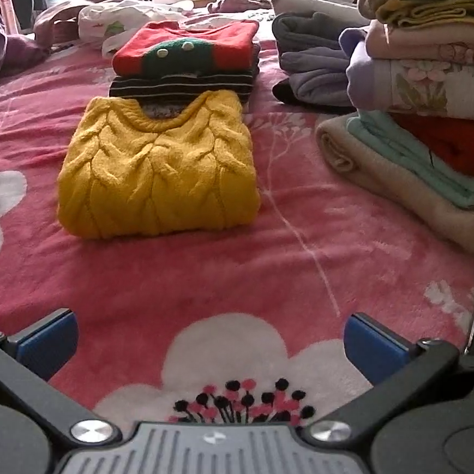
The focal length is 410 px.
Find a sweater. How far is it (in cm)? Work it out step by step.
Location: (133, 173)
Opposite edges: (61, 169), (252, 159)
Size in the image = sqrt((252 - 61)^2 + (169 - 159)^2) = 191 px
Actual size ≈ 18.6 cm
Depth = focal length * actual size / size in the image = 410 * 18.6 / 191 = 39.9 cm
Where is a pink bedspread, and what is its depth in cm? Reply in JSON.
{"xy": [187, 321], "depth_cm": 32.6}
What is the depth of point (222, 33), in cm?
59.1
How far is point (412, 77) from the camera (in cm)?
30.2
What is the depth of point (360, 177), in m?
0.427
